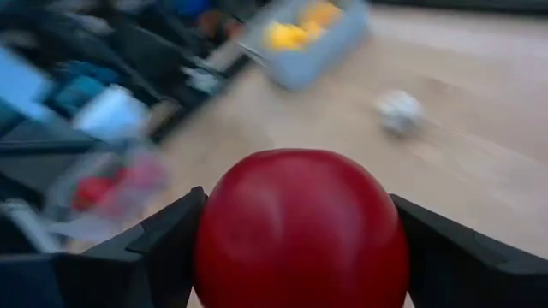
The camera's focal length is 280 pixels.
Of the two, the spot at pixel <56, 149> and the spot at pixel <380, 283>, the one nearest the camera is the spot at pixel <380, 283>.
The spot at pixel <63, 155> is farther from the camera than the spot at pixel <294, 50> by 0.107 m.
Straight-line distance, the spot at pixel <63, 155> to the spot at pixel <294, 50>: 0.472 m.
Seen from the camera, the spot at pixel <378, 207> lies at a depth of 0.079 m.
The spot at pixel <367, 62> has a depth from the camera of 0.405 m.
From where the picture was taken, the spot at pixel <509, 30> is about 0.309 m away.
